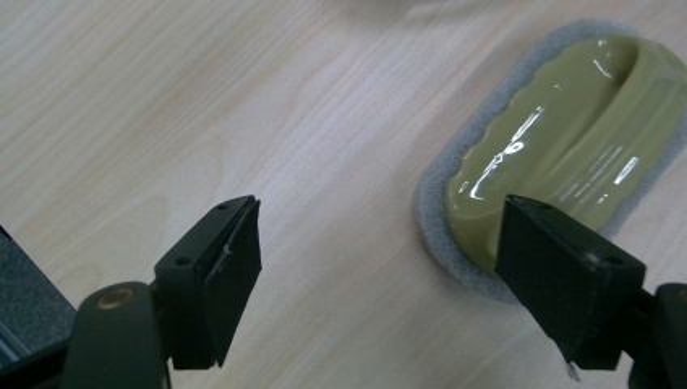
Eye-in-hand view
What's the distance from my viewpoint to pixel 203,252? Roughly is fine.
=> The camera is 7cm from pixel 203,252.
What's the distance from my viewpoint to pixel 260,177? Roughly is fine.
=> The camera is 18cm from pixel 260,177.
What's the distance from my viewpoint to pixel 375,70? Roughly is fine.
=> The camera is 18cm from pixel 375,70.
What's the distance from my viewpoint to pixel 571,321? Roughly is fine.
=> The camera is 7cm from pixel 571,321.
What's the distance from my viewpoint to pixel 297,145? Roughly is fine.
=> The camera is 18cm from pixel 297,145.
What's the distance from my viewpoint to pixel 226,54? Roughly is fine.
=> The camera is 18cm from pixel 226,54.
